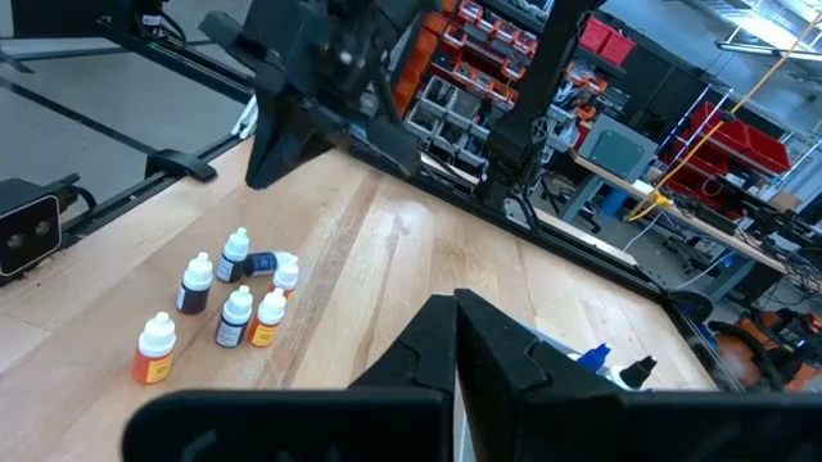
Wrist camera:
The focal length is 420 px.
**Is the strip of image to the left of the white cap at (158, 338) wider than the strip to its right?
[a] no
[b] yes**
a

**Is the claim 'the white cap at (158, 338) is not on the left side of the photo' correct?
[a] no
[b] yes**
a

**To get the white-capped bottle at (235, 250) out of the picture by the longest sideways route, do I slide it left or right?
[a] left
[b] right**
b

